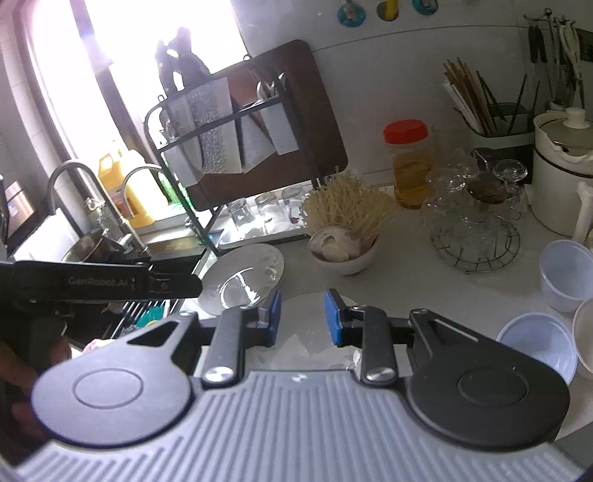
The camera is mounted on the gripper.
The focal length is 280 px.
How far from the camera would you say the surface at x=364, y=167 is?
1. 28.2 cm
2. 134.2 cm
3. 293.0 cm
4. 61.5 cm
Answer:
4
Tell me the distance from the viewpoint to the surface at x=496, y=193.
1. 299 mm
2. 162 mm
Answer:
1
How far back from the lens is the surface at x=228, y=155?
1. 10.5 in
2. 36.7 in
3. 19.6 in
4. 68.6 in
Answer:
3
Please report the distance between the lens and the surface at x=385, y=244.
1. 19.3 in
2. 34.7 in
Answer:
1
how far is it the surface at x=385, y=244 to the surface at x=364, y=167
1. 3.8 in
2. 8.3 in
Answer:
2
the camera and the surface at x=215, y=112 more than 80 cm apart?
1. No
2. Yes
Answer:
1
